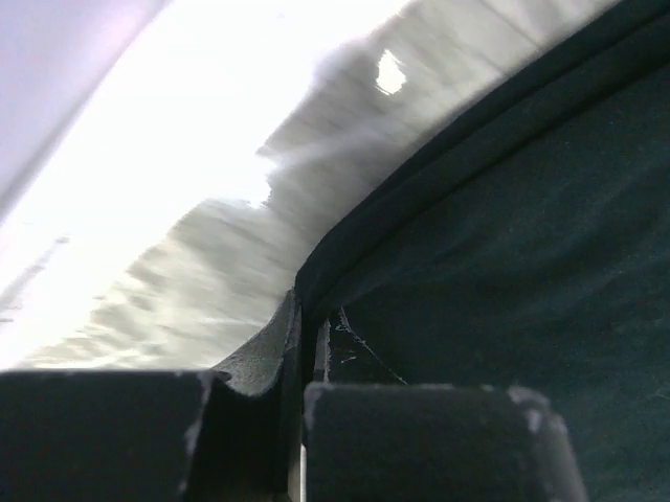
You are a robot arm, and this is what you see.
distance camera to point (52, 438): 3.1 centimetres
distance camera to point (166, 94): 12.9 centimetres
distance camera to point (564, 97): 12.3 centimetres
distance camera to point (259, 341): 9.7 centimetres
